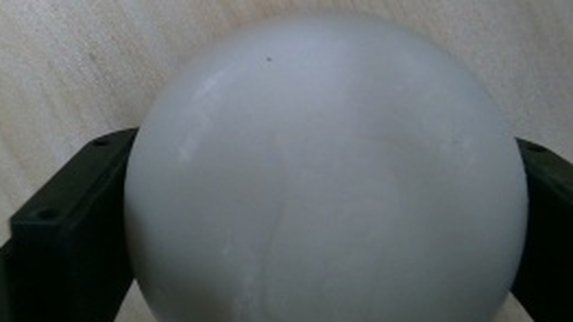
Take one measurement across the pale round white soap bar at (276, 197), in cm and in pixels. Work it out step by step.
Physical size ≈ 6.2 cm
Edges: (127, 197), (526, 197)
Size in pixels = 526 - 127 = 399 px
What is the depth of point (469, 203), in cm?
6.7
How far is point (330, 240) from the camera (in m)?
0.066
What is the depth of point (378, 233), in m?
0.066
